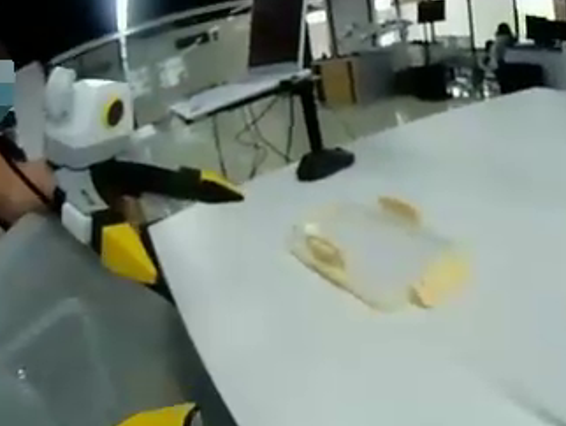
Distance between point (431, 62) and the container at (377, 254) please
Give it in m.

5.415

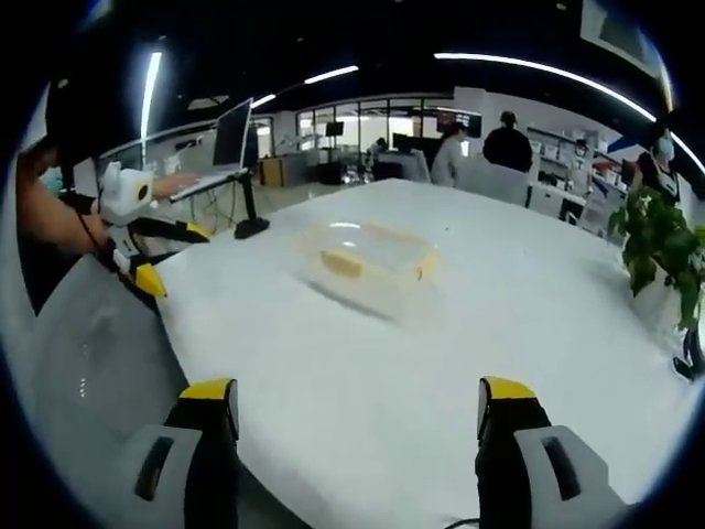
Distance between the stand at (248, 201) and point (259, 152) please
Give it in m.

5.508

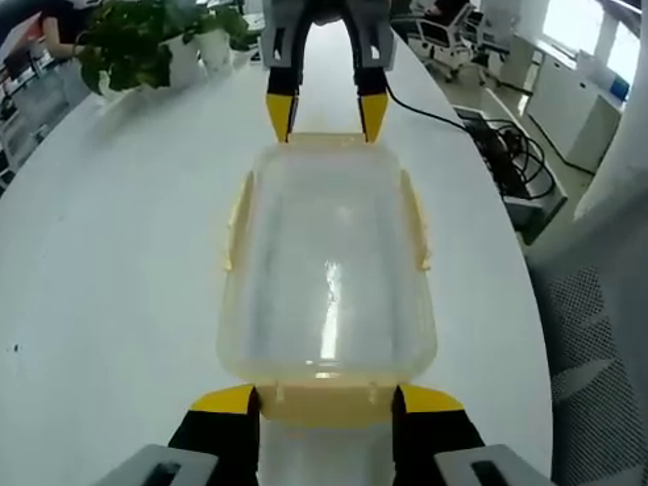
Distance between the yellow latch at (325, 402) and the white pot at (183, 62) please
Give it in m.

0.631

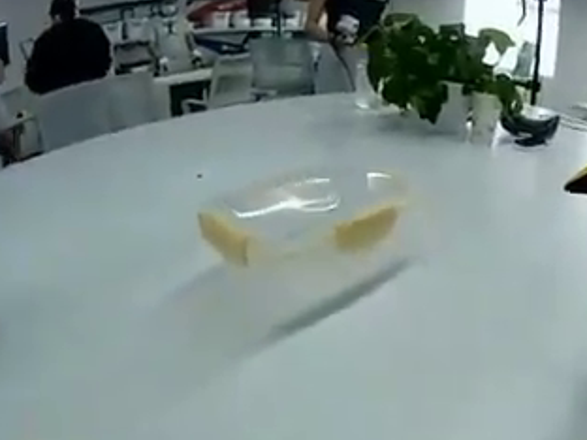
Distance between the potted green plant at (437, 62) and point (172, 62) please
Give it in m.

4.486

